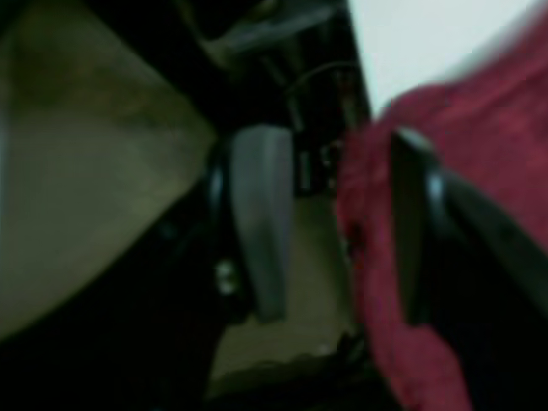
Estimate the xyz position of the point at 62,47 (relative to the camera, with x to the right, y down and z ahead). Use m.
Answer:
(-0.501, -0.382, 1.190)

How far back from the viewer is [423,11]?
0.201 meters

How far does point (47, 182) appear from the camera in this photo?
115.8cm

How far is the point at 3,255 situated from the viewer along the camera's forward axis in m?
1.180

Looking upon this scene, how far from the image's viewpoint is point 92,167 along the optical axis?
3.673ft

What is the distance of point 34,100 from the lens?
1.201 meters

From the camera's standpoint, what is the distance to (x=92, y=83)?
45.04 inches

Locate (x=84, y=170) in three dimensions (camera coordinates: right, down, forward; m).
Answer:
(-0.425, -0.082, 1.126)

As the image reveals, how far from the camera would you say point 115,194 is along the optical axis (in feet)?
3.581

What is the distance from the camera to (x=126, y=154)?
1.092 metres

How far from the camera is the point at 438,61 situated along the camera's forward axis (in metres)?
0.196

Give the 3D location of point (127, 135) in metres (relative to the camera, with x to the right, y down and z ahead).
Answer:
(-0.321, -0.159, 1.095)

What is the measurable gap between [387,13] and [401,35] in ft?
0.044

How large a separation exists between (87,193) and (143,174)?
148 mm
